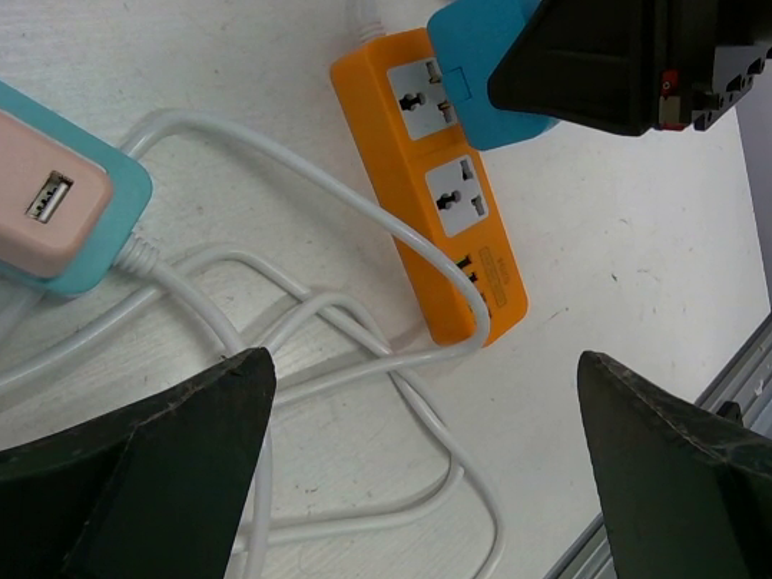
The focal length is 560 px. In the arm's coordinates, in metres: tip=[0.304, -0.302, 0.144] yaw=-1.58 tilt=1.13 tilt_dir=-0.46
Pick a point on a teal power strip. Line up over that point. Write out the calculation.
Teal power strip: at (92, 262)
Spot straight below the gripper: (238, 354)
Error right in the picture ≈ -0.063 m
Error up in the picture ≈ 0.030 m
Picture right, in the arm's axes = (cos(yaw), sin(yaw)) = (cos(-1.58), sin(-1.58)) = (-0.009, -1.000)
Picture up, in the arm's axes = (-sin(yaw), cos(yaw)) = (1.000, -0.009)
Move = error right · picture right + error up · picture up = -0.063 · (-0.009, -1.000) + 0.030 · (1.000, -0.009) = (0.031, 0.063) m
Goal = tip + move = (0.304, -0.302) + (0.031, 0.063) = (0.335, -0.239) m
Distance to move = √(0.031² + 0.063²) = 0.070 m
Lined up already (within 0.02 m)? 0.070 ≥ 0.02, so no
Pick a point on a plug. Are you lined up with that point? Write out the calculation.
Plug: at (474, 30)
Spot straight below the gripper: (238, 354)
Error right in the picture ≈ 0.065 m
Error up in the picture ≈ 0.136 m
Picture right, in the arm's axes = (cos(yaw), sin(yaw)) = (cos(-1.58), sin(-1.58)) = (-0.009, -1.000)
Picture up, in the arm's axes = (-sin(yaw), cos(yaw)) = (1.000, -0.009)
Move = error right · picture right + error up · picture up = 0.065 · (-0.009, -1.000) + 0.136 · (1.000, -0.009) = (0.135, -0.066) m
Goal = tip + move = (0.304, -0.302) + (0.135, -0.066) = (0.439, -0.368) m
Distance to move = √(0.135² + (-0.066)²) = 0.150 m
Lined up (within 0.02 m)? 0.150 ≥ 0.02, so no
